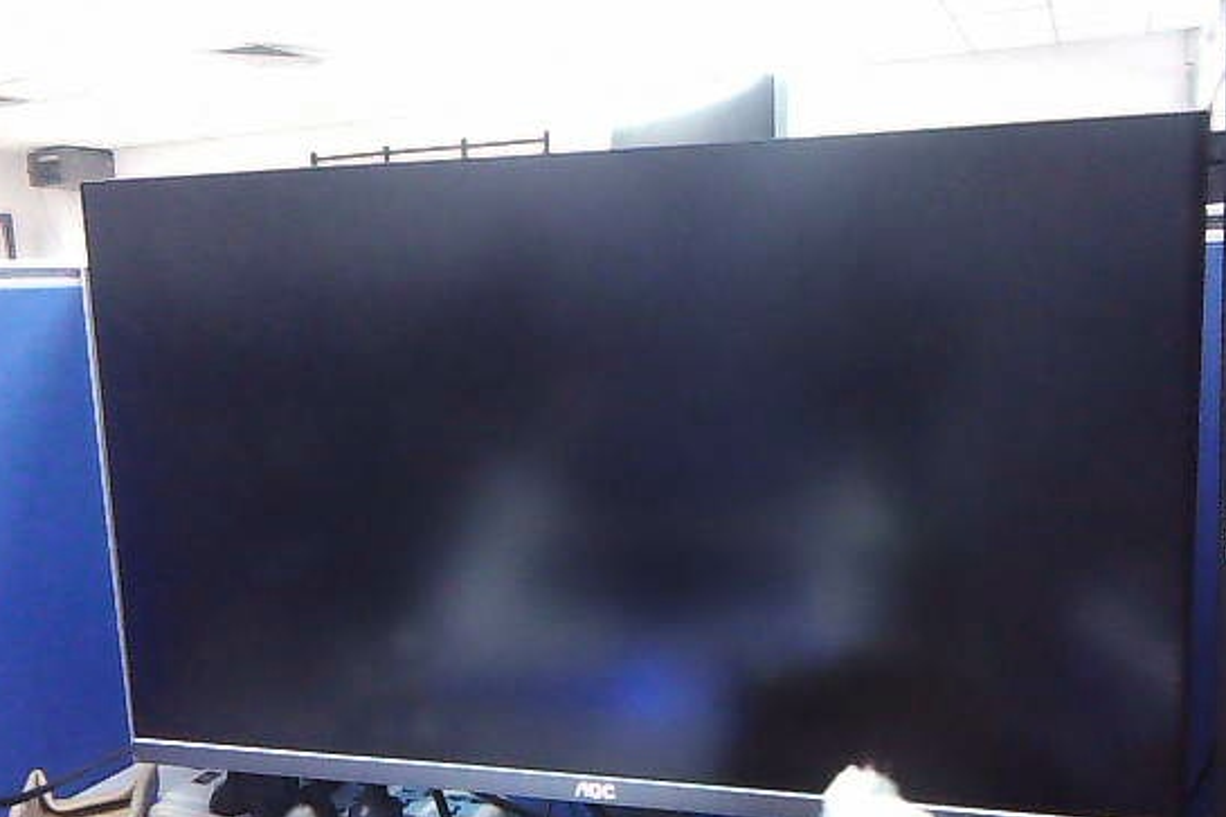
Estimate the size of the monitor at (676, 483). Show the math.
Actual size ≈ 61.7 cm
Endpoints: (109, 483), (1193, 483)
Size in the image = 1193 - 109 = 1084 px
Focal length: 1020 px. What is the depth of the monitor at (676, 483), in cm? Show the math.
Depth = focal length × actual size / size in the image = 1020 × 61.7 / 1084 = 58.1 cm
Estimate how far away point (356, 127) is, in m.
5.859
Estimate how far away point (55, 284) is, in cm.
85.0
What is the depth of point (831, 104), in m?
6.126
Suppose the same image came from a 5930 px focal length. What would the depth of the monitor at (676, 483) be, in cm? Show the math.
Depth = focal length × actual size / size in the image = 5930 × 61.7 / 1084 = 337.5 cm
